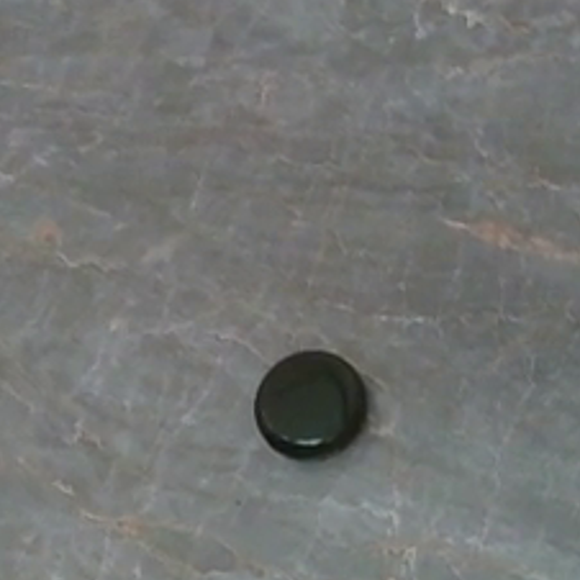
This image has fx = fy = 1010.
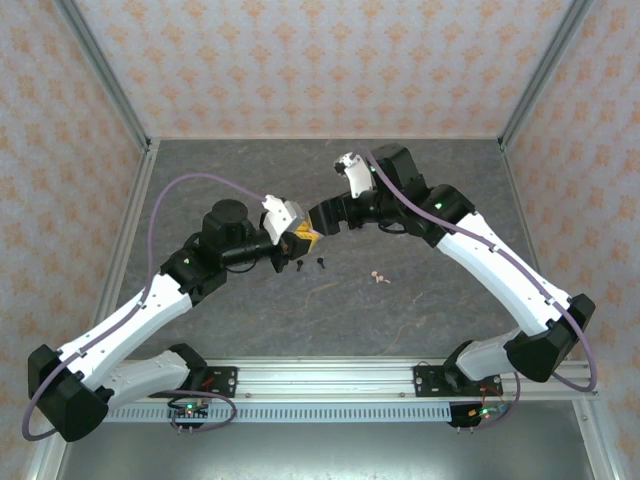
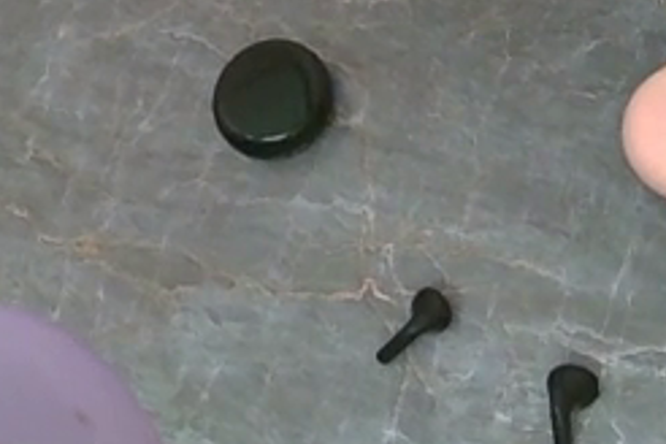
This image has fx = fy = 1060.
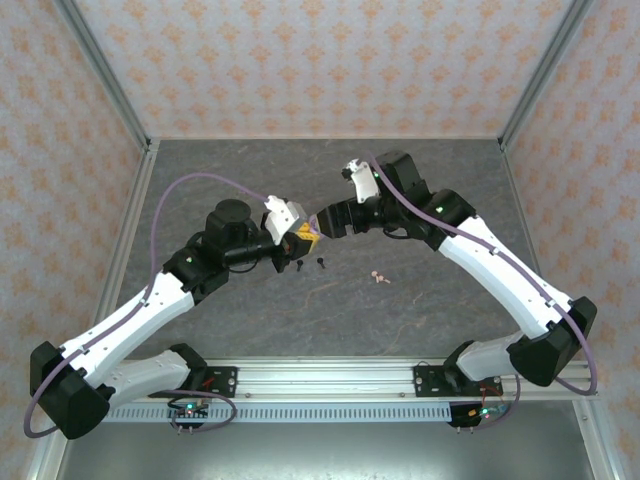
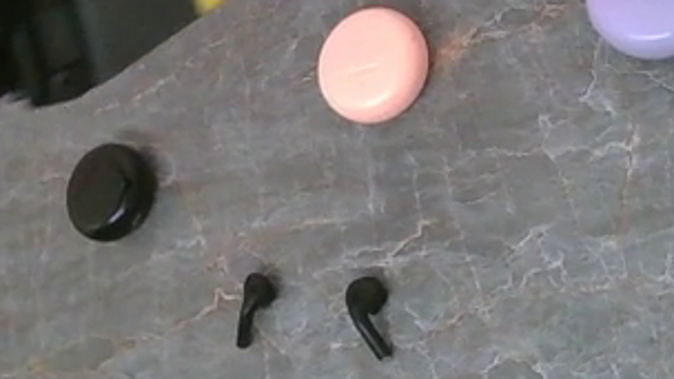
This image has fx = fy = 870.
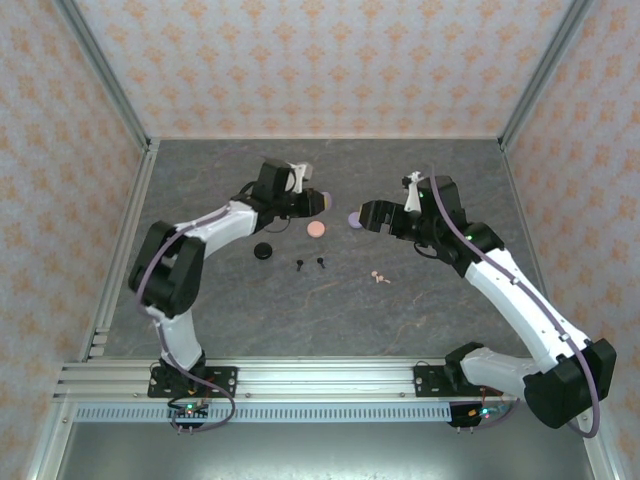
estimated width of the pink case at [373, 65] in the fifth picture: 4.9 cm
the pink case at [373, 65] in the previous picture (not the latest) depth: 35.8 cm
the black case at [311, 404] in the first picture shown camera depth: 42.6 cm
